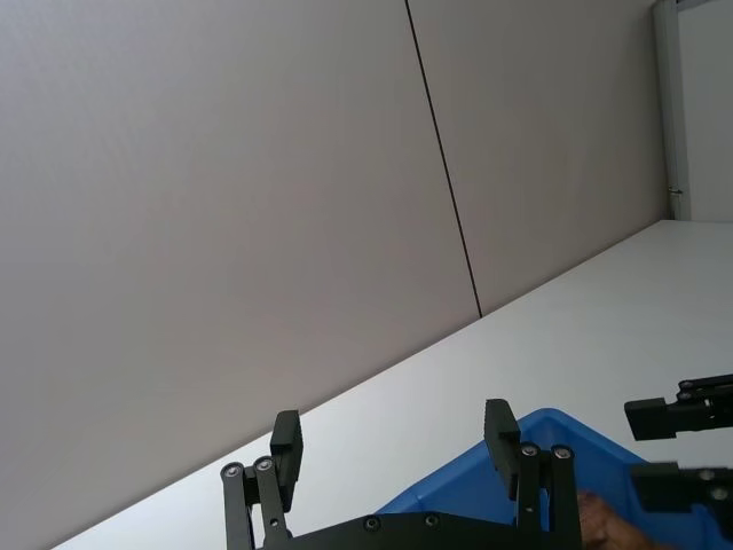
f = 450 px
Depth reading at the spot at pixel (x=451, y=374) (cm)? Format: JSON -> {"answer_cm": 55.2}
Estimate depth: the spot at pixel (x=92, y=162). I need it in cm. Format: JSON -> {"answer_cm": 42.5}
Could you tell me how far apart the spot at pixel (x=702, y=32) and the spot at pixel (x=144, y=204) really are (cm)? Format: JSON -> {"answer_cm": 79.1}
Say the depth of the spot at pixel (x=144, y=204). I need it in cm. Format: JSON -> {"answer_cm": 45.0}
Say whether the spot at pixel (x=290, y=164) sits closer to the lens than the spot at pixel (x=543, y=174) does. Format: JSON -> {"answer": true}
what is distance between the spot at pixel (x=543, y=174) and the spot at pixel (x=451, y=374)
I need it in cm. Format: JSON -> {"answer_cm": 33.9}
